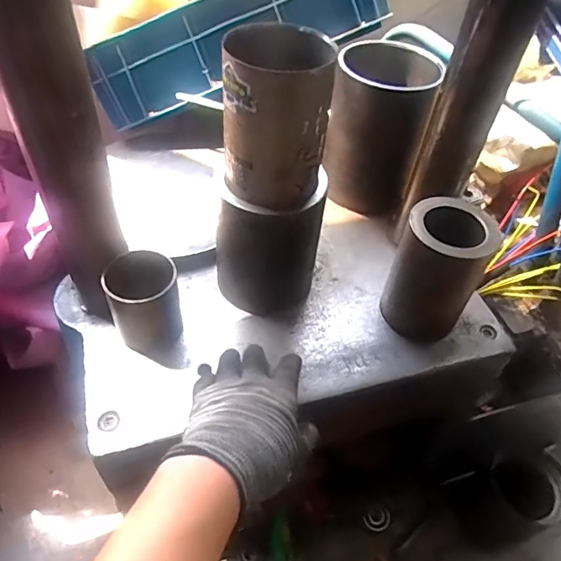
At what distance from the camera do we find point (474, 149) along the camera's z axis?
53.3 cm

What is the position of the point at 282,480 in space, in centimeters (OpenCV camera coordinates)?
(0.2, 14.6, 35.3)

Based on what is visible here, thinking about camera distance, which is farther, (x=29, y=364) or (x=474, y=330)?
(x=29, y=364)

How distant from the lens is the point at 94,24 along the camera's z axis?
749mm

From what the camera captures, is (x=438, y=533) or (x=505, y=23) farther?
(x=438, y=533)

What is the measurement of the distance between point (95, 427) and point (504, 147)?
27.87 inches

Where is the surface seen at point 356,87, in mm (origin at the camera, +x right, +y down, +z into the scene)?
(91, -231, 580)

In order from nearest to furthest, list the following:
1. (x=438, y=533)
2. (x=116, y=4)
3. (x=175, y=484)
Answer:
(x=175, y=484) < (x=116, y=4) < (x=438, y=533)

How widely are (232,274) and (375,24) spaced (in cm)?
44.4

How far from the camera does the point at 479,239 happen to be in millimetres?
472

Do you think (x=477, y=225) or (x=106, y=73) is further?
(x=106, y=73)

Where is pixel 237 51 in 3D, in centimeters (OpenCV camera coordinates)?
(-3.3, -17.4, 36.8)

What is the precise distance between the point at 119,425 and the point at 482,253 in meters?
0.385

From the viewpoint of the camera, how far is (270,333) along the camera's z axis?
54.3 cm

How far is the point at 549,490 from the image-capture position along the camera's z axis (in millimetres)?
748

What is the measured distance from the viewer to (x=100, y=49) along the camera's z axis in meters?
0.647

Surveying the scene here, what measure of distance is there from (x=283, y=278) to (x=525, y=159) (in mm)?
469

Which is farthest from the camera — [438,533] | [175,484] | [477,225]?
[438,533]

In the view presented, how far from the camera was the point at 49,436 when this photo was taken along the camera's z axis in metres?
0.859

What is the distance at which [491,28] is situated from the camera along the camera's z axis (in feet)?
1.444

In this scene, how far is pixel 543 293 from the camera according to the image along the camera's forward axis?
0.687 metres

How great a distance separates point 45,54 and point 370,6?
0.497m

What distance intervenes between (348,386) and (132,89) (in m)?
0.501
